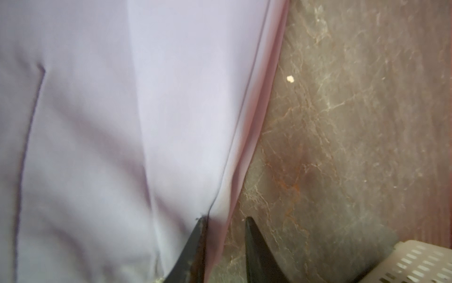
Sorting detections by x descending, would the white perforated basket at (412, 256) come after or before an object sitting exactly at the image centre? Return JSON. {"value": "before"}
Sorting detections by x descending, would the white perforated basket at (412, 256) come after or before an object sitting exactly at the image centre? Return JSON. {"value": "before"}
